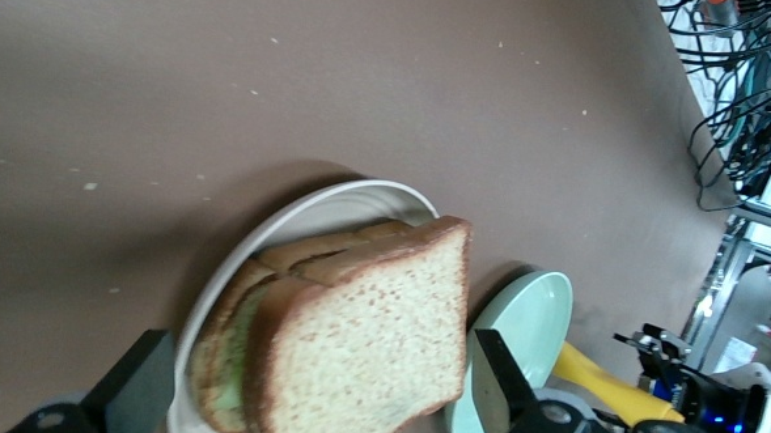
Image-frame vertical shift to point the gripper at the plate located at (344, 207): Up.
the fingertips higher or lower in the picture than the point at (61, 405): Higher.
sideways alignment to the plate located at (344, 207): Right 0.3 cm.
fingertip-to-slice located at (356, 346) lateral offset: Right 1.0 cm.
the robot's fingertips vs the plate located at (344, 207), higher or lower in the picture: Lower.
